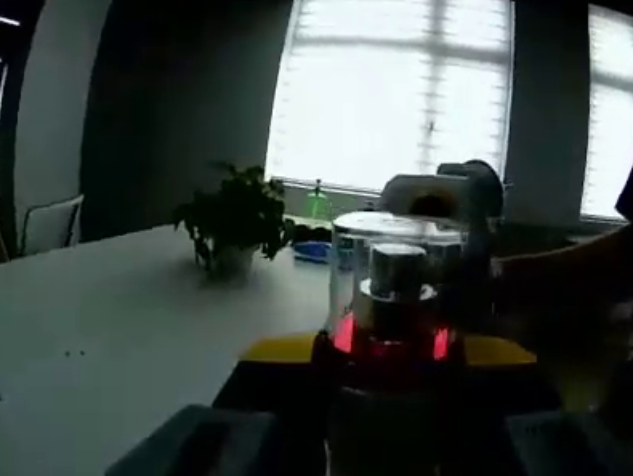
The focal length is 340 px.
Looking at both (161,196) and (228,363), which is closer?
(228,363)

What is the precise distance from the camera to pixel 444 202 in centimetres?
19.2

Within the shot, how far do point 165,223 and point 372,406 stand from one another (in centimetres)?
323.7

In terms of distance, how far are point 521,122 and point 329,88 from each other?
4.880ft

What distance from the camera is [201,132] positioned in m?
2.723

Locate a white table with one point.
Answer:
(63,358)

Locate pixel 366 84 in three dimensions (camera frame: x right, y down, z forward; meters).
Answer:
(0.348, -1.153, 2.339)

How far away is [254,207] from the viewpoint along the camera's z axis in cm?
100.7

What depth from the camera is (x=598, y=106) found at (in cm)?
173.1

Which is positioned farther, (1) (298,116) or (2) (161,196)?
(2) (161,196)

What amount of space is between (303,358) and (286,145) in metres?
2.646

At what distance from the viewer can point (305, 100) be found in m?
2.508

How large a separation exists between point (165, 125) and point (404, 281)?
323.9cm

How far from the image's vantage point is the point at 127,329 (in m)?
0.649

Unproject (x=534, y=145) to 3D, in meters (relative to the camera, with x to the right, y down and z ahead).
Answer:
(1.531, -0.627, 1.964)

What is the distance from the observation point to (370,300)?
94 millimetres

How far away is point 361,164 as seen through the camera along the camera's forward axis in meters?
2.465

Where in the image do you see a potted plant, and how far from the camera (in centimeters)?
[236, 221], 98.9 centimeters

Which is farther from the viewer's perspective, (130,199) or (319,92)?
(130,199)
